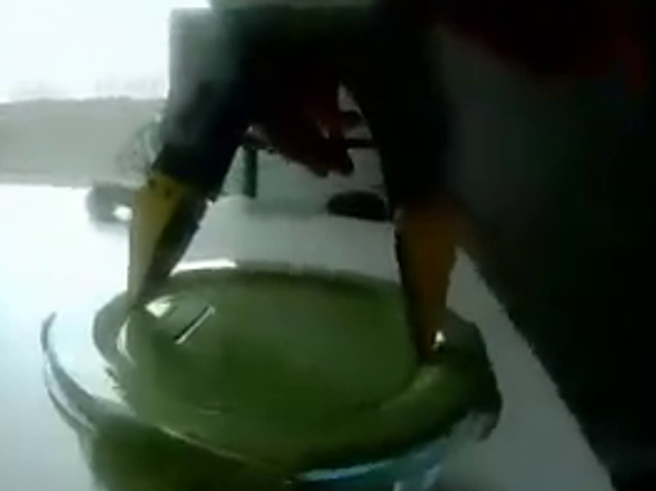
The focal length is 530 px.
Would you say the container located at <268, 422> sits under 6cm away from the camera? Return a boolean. False
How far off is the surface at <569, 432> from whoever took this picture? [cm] 28.7cm
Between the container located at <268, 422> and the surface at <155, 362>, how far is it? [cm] 5.7cm
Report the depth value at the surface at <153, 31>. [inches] 55.0in
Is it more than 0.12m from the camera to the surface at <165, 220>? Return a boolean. True
